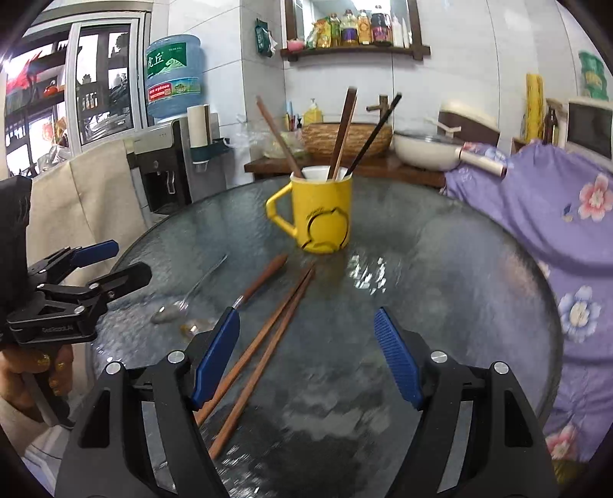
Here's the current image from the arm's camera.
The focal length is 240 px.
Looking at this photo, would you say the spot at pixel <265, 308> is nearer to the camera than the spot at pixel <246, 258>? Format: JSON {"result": true}
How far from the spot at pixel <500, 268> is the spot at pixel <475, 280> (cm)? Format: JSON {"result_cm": 7.3}
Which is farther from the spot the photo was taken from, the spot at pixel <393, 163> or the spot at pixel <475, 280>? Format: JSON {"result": "spot at pixel <393, 163>"}
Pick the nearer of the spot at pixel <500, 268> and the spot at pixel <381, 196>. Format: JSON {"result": "spot at pixel <500, 268>"}
